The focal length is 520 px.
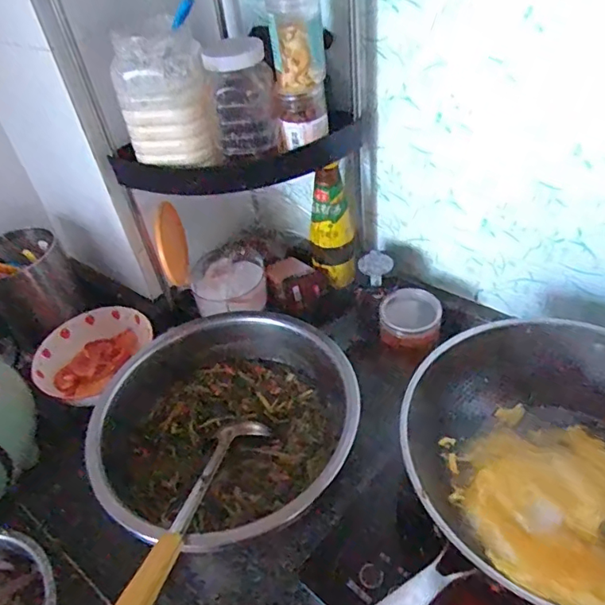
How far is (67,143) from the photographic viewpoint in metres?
0.977

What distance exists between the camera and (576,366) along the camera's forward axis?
58.6 cm

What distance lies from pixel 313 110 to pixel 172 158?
7.39 inches

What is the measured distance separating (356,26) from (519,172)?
0.265m

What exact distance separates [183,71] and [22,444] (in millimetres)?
538

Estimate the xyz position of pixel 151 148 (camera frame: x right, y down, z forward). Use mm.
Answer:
(-187, -191, 639)

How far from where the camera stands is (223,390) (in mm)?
724

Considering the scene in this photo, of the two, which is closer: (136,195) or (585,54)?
(585,54)

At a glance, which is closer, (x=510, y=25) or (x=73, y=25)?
(x=510, y=25)

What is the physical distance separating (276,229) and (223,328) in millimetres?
284

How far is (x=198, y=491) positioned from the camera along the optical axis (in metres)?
0.556

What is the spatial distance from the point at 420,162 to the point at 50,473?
2.197 feet

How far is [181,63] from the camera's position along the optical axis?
597 millimetres

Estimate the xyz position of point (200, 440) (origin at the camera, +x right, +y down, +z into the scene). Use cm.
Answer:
(-13.3, 18.1, 67.6)

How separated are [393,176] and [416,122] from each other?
0.103 m

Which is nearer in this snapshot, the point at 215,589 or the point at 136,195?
the point at 215,589

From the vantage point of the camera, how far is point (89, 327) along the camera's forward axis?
0.883 meters

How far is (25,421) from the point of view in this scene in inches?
28.13

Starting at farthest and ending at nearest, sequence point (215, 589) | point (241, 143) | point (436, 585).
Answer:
1. point (241, 143)
2. point (215, 589)
3. point (436, 585)

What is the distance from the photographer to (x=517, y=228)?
673 mm

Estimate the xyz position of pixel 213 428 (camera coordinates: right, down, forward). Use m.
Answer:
(-0.118, 0.167, 0.685)

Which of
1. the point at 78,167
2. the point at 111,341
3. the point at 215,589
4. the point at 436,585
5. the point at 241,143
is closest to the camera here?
the point at 436,585

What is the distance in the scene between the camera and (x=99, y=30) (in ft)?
2.005
